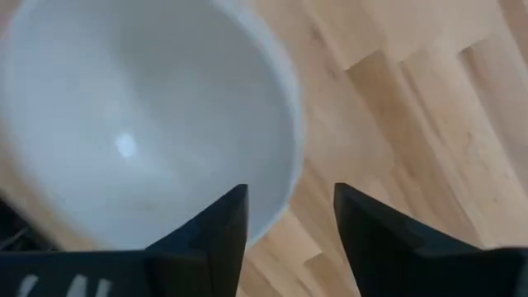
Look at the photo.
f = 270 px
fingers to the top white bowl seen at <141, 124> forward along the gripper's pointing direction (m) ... 0.072
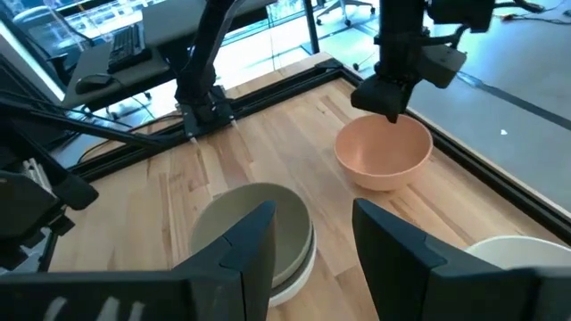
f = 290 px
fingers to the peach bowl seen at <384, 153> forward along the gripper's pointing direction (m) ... 0.398
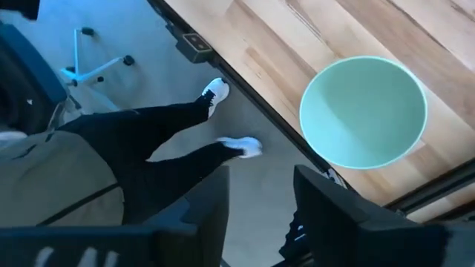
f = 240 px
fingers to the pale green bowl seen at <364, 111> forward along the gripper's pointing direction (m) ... 0.262
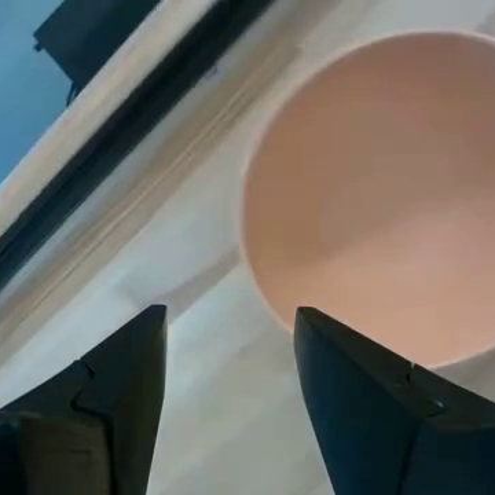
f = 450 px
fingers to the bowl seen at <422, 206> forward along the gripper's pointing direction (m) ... 0.142
